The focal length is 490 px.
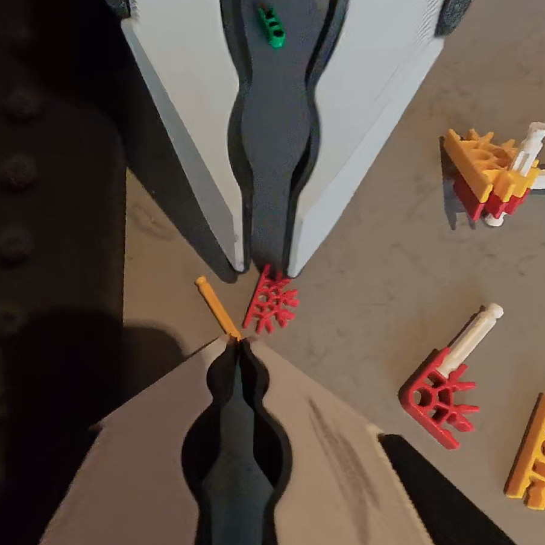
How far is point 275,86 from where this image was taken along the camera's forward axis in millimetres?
198

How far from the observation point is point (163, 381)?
0.353ft

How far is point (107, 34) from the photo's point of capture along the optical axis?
0.174 meters

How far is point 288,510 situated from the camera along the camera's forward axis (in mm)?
72

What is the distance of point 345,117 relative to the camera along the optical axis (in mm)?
121

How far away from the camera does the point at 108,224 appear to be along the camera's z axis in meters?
0.150

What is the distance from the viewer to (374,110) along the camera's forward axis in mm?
121
